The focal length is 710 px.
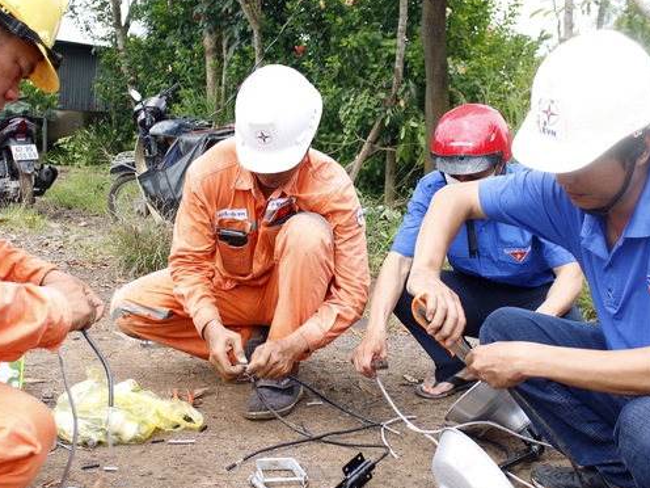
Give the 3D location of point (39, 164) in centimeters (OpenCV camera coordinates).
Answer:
(-328, -91, 812)

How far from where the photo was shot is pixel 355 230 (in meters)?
3.24

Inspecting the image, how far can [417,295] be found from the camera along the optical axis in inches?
95.1

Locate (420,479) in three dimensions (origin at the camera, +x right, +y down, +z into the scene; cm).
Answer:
(35, 86, 264)

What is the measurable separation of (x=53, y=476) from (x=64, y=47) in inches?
611

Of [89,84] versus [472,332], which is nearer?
[472,332]

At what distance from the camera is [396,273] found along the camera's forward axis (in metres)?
3.11

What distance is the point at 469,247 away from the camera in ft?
10.9

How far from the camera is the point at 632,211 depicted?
2186 millimetres

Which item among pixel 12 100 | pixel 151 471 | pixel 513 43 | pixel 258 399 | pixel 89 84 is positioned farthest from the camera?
pixel 89 84

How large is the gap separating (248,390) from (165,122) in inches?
157

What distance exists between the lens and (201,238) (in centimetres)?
323

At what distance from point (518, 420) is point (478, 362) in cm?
98

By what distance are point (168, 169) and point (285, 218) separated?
2740 mm

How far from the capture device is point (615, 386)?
76.8 inches

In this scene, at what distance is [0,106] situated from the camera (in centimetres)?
204

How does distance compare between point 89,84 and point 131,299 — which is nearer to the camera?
point 131,299

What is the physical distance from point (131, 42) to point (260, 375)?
10657 mm

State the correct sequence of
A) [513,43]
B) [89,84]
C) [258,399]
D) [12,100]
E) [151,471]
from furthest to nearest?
[89,84]
[513,43]
[258,399]
[151,471]
[12,100]

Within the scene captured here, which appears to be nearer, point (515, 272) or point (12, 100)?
point (12, 100)

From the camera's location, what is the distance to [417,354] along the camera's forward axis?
13.7 feet

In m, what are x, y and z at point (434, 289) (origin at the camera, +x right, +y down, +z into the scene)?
(0.38, 0.15, 2.46)

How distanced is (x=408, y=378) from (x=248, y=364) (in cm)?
116
